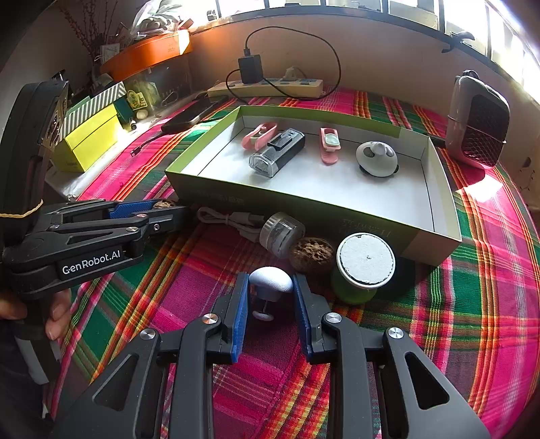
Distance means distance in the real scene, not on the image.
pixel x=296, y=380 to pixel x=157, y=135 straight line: 400 mm.
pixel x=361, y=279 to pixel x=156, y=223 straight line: 128 mm.
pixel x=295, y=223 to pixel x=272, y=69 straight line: 492 mm.
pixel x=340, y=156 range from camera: 203 mm.
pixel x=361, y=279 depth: 94 mm.
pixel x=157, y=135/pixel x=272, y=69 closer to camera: Pixel x=157, y=135.
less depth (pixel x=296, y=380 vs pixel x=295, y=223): Pixel x=296, y=380.
